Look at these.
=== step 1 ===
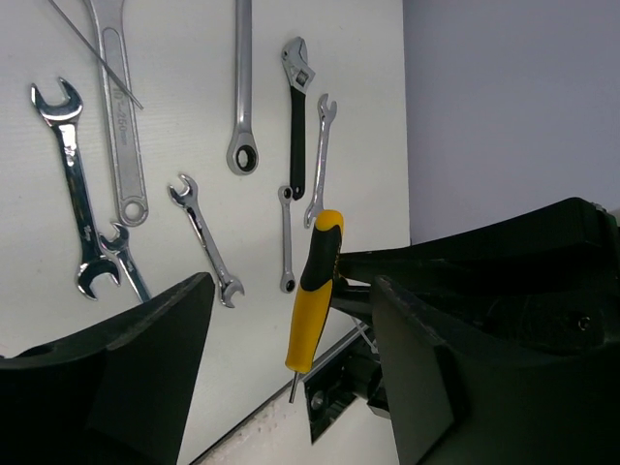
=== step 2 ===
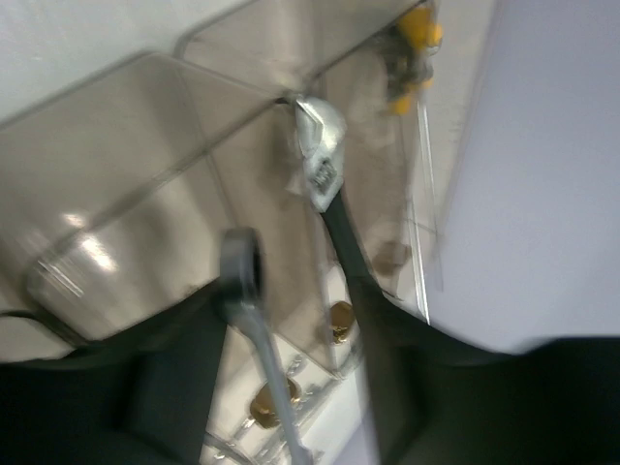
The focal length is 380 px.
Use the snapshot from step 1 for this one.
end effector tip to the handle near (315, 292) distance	0.017 m
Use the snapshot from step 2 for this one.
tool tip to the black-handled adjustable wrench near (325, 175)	0.077 m
